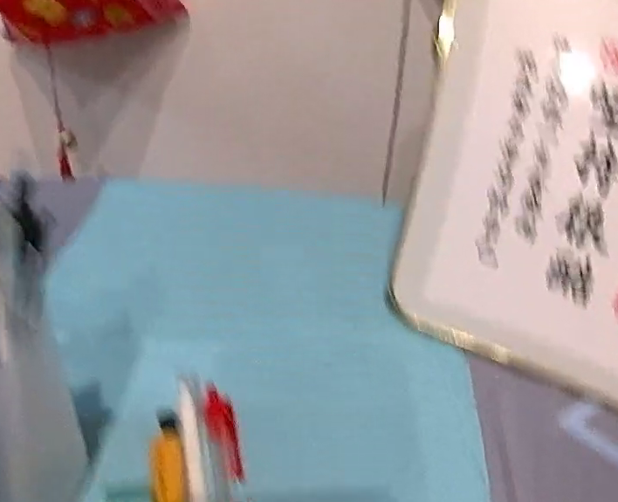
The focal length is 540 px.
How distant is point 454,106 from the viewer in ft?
0.95

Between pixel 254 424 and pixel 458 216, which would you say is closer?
pixel 254 424

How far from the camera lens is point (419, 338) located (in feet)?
0.99

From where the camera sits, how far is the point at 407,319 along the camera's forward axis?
1.010 feet

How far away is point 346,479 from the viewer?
0.714ft

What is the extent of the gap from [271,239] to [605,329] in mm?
222

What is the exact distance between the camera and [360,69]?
1.881 ft

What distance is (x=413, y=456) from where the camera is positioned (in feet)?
0.76

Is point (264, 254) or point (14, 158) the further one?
point (14, 158)

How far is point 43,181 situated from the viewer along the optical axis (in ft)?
1.40

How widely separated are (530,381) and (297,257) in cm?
16.5

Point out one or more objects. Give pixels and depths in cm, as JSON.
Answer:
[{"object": "pale pen holder", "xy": [9, 415], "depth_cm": 13.8}]

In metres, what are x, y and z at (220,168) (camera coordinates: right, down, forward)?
(-0.104, -0.102, 0.650)

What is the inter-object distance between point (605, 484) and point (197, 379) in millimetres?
220

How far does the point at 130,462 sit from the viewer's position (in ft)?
0.69

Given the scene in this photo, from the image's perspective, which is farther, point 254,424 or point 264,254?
point 264,254

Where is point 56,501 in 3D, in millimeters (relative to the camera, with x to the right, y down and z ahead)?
(-95, 94, 172)

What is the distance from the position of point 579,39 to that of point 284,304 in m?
0.24
